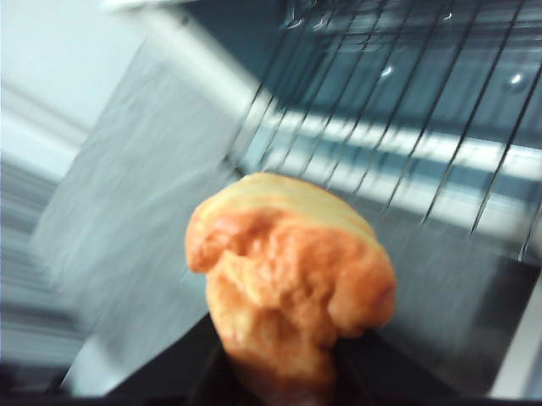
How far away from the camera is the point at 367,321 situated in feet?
0.256

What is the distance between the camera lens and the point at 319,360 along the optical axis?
7.9cm

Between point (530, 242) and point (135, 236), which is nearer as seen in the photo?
point (530, 242)

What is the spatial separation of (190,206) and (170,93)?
231mm

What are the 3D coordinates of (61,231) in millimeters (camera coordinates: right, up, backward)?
(-363, -50, -645)

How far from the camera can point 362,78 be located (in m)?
0.341

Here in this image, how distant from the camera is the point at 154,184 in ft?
1.718

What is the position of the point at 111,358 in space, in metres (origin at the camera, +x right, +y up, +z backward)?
(-0.190, -0.180, -0.440)

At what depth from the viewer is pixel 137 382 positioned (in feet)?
0.230

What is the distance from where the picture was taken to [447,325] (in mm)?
246

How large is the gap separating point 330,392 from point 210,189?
37.8 cm

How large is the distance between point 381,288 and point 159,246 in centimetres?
42.2

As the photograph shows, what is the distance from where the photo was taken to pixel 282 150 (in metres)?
0.395

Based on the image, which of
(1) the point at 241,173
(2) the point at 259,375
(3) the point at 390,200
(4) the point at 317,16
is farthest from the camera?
(1) the point at 241,173

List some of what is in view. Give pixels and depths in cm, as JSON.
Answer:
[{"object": "bread", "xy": [293, 283], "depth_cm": 7.6}]

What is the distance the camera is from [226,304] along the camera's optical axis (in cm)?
7.9

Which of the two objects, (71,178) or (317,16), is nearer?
(317,16)
